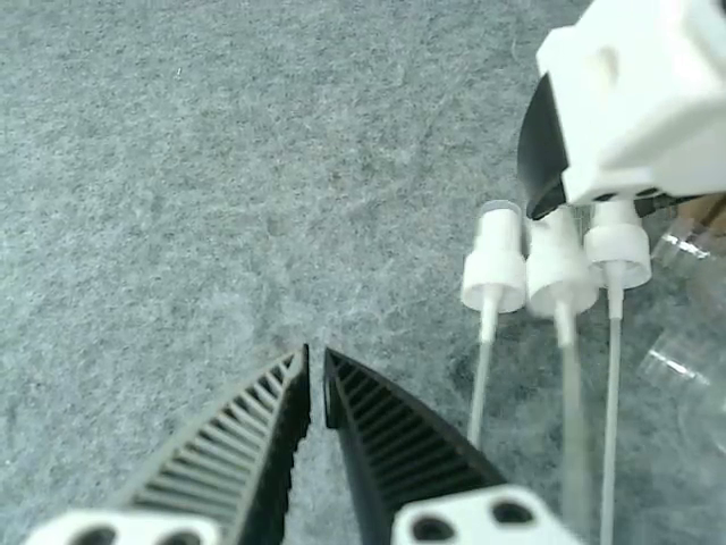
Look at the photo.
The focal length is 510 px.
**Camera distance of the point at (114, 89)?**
291 millimetres.

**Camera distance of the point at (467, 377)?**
192 millimetres.

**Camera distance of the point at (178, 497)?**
79 millimetres.

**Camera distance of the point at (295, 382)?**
112 millimetres.

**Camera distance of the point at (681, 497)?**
163 millimetres.

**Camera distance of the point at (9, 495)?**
199 millimetres.

